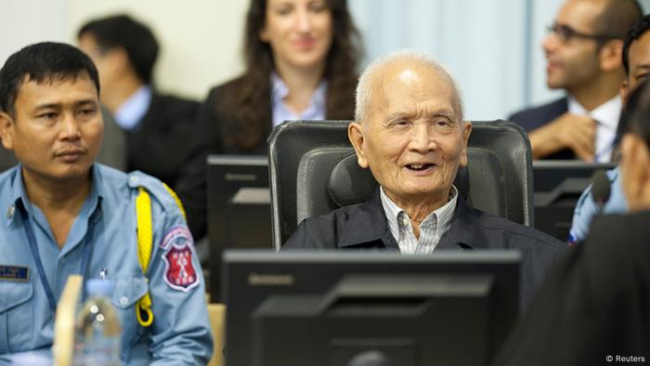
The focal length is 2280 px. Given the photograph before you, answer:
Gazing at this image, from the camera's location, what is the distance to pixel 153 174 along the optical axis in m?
9.47

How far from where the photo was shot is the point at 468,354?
3.18 m

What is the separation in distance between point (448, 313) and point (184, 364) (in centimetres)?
205

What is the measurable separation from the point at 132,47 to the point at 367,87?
500 centimetres

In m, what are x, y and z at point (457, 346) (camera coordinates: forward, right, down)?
(3.16, 0.18, 0.23)

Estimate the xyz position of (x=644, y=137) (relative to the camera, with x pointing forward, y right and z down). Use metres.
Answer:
(2.99, 0.42, -0.06)

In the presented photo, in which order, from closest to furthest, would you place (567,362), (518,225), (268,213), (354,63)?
(567,362) < (518,225) < (268,213) < (354,63)

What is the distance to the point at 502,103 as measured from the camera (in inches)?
377

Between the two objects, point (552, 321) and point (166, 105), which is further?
point (166, 105)

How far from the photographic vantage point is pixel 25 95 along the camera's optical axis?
5367 millimetres

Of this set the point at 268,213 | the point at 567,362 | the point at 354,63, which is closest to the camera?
the point at 567,362

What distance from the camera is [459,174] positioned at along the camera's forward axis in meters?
5.21

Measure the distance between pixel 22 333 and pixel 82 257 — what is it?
0.82ft

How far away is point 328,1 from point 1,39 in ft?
6.39

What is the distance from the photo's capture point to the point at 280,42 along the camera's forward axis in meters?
8.65

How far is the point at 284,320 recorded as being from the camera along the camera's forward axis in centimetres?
309

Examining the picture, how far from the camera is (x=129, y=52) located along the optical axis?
10078 millimetres

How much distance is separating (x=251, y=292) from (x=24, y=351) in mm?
2110

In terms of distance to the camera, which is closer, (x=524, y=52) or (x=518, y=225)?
(x=518, y=225)

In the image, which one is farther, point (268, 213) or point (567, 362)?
point (268, 213)

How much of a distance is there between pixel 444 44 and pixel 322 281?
21.4 ft

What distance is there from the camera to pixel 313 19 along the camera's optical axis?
8.66 m

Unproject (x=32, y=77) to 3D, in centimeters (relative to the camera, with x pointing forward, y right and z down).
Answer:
(535, -68, -25)
